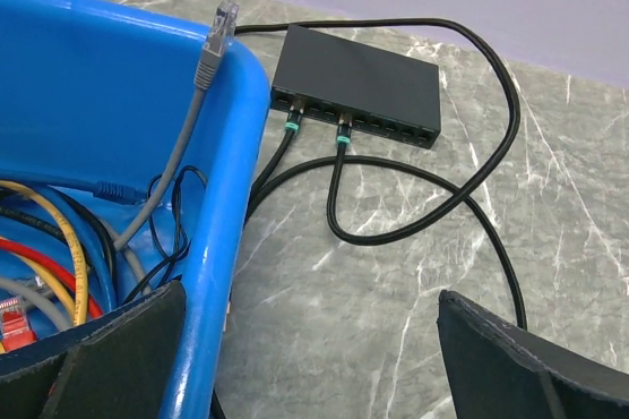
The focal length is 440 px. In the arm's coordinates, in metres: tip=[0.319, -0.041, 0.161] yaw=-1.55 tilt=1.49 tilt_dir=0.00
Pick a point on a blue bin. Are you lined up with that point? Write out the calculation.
Blue bin: at (82, 83)
Where the gripper would land if it went straight down: (260, 408)
Offset right in the picture ~ -0.122 m
Offset up in the picture ~ 0.136 m
Picture right, in the arm's axes = (cos(yaw), sin(yaw)) = (cos(-1.55), sin(-1.55)) = (0.021, -1.000)
Picture up, in the arm's axes = (-sin(yaw), cos(yaw)) = (1.000, 0.021)
Move = offset right * picture right + offset up * picture up = -0.122 * (0.021, -1.000) + 0.136 * (1.000, 0.021) = (0.133, 0.125) m
Goal = tip + move = (0.319, -0.041) + (0.133, 0.125) = (0.452, 0.084) m
Length of the move = sqrt(0.133**2 + 0.125**2) = 0.183 m
Lined up (within 0.02 m)? 0.183 >= 0.02, so no
